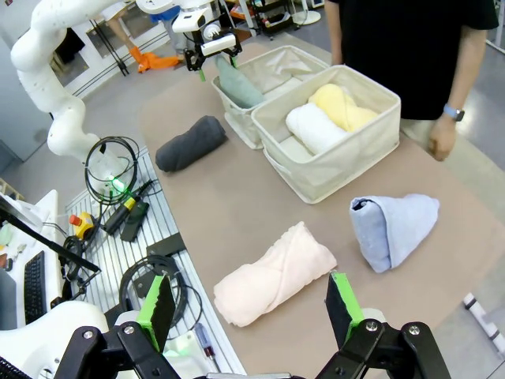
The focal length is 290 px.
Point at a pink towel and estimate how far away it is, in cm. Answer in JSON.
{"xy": [258, 286], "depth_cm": 46.6}
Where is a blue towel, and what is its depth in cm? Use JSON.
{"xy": [391, 227], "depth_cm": 39.3}
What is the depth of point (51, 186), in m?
2.796
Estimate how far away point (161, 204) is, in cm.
95.9
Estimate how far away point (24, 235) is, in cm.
105.6
